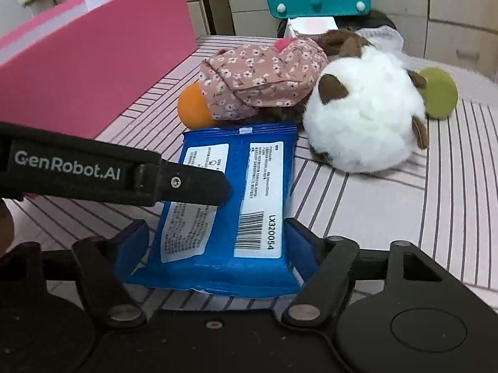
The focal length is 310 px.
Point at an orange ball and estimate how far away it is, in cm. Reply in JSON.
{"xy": [194, 114], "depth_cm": 22.4}
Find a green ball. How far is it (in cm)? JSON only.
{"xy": [439, 94], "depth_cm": 19.0}
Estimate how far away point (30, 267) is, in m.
0.07
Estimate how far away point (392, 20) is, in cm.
80.3
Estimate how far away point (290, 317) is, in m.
0.05
